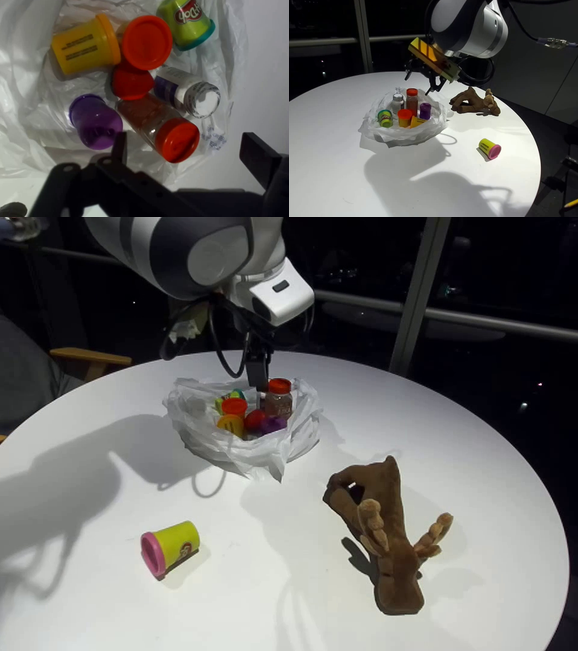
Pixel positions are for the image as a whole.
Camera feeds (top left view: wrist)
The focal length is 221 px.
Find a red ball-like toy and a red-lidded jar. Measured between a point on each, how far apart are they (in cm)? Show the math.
Red ball-like toy: pixel (131, 85), depth ≈ 23.1 cm
Red-lidded jar: pixel (178, 140), depth ≈ 20.1 cm
Gap across the image ≈ 7.0 cm
Depth gap = 23.1 - 20.1 = 3.0 cm
Total distance = sqrt(gap across the image^2 + depth gap^2) = sqrt(7.0^2 + 3.0^2) = 7.6 cm
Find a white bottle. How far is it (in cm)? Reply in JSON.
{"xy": [174, 86], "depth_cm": 25.0}
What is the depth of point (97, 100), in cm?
24.9
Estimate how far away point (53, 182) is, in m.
0.098
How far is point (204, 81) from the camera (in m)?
0.238
